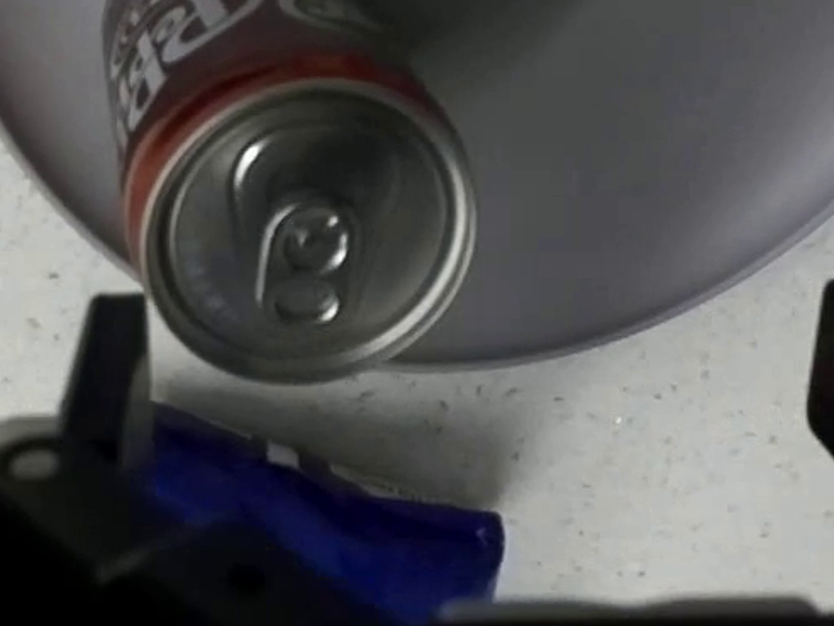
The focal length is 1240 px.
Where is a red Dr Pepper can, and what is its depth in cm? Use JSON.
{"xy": [295, 178], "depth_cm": 19.0}
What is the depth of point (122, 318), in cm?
14.7
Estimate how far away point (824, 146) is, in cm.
32.4
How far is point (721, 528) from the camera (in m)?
0.39
